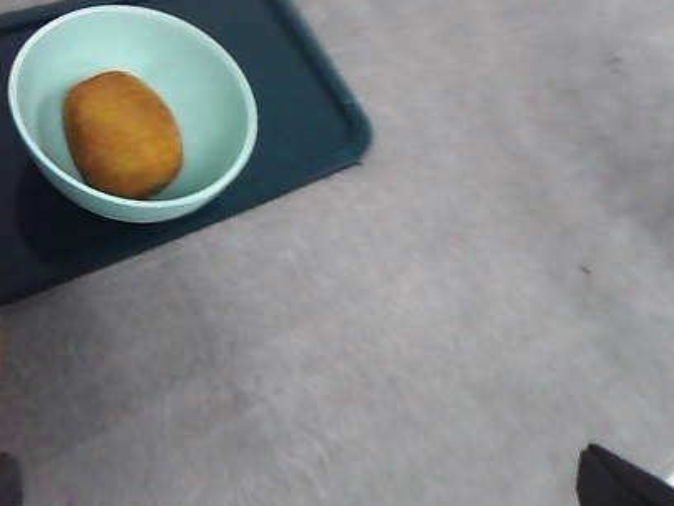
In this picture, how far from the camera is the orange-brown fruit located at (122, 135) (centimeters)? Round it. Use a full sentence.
From where the picture was taken, the orange-brown fruit located at (122, 135) is about 39 centimeters away.
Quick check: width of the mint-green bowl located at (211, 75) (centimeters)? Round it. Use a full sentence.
From the image, the width of the mint-green bowl located at (211, 75) is estimated at 13 centimeters.
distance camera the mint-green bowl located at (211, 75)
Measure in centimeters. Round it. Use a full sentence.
The camera is separated from the mint-green bowl located at (211, 75) by 42 centimeters.
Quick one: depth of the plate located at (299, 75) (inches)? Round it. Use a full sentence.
Seen from the camera, the plate located at (299, 75) lies at a depth of 19 inches.
